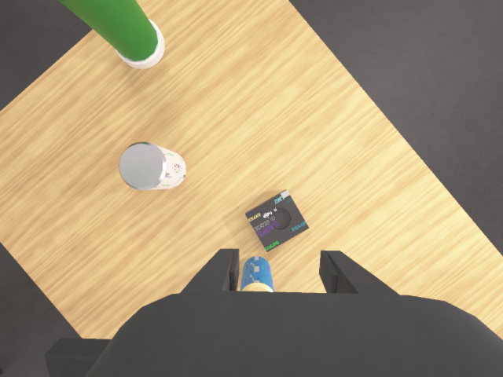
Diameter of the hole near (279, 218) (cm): 4
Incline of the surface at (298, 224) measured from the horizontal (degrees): 0
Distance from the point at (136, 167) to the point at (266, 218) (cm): 23
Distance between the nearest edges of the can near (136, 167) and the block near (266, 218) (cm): 14
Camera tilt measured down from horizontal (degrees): 88
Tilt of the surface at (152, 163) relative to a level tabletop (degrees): 0
